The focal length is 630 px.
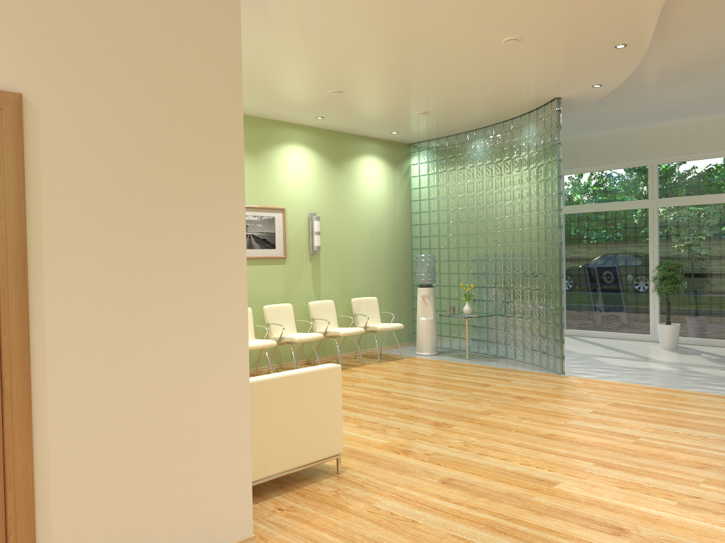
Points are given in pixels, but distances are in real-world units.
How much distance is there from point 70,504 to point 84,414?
363 mm

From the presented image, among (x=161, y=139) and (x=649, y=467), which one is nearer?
(x=161, y=139)

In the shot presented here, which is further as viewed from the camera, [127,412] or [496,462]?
[496,462]

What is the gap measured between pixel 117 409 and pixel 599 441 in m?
3.68

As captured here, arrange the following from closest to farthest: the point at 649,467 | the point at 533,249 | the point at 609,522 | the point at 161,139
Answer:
1. the point at 161,139
2. the point at 609,522
3. the point at 649,467
4. the point at 533,249

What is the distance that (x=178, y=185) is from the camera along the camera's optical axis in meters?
2.92

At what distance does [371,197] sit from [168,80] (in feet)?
22.9

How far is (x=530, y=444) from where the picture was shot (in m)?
4.84

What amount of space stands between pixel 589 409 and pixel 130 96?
4888 mm

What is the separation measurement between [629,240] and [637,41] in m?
5.58

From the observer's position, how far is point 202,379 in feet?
9.87

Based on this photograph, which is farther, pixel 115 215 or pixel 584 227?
pixel 584 227

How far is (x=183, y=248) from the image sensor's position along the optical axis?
294 cm

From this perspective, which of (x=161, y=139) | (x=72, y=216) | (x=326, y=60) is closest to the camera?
(x=72, y=216)

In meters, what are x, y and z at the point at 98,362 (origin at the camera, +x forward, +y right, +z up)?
(2.65, -1.11, -0.38)

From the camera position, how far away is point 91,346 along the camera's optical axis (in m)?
2.63

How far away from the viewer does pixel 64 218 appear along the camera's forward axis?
2.56m

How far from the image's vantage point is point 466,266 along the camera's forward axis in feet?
31.5

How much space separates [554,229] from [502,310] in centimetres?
170

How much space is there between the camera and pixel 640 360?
28.1 ft

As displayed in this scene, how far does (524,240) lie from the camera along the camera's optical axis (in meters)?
8.46

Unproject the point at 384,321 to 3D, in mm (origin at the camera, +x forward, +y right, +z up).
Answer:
(9993, 355, -794)

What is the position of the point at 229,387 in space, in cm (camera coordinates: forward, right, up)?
(312, -66, -58)
